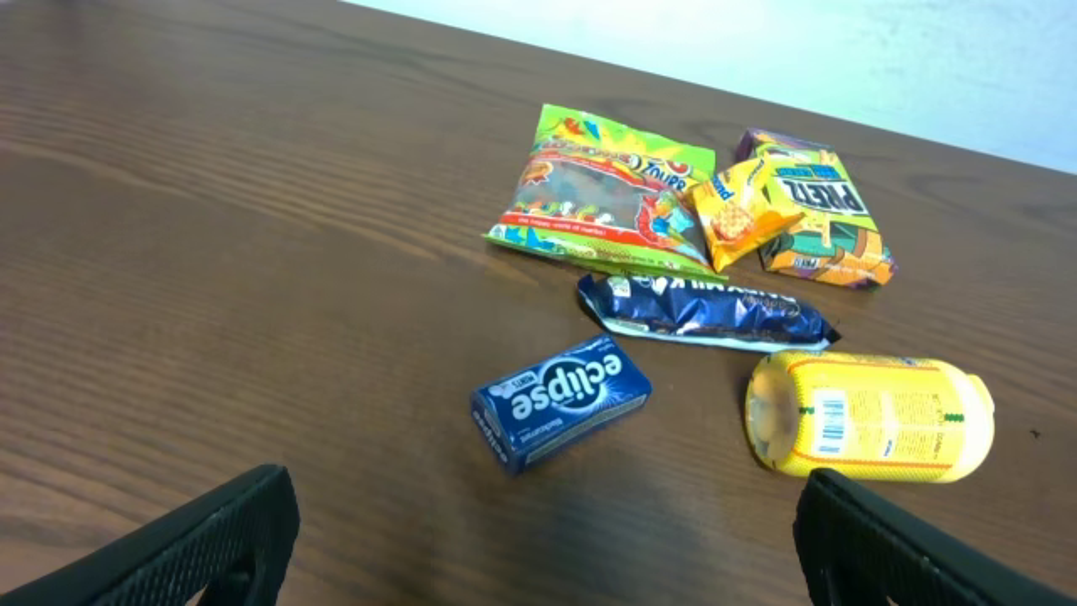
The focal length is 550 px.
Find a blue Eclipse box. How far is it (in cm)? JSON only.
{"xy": [559, 399], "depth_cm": 24.7}
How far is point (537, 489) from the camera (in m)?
0.24
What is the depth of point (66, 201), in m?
0.32
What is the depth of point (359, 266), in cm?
31.7
